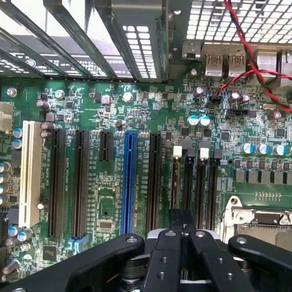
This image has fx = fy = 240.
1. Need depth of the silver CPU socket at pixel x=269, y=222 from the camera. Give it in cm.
19.2 cm
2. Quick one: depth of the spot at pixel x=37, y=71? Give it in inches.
7.6 in
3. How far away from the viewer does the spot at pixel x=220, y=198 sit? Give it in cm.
19.6 cm
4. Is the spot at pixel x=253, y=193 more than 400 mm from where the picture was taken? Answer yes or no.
no
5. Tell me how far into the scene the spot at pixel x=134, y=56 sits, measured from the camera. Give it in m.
0.145 m
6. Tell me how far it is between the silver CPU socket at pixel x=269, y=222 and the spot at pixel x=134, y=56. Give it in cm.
16.7 cm
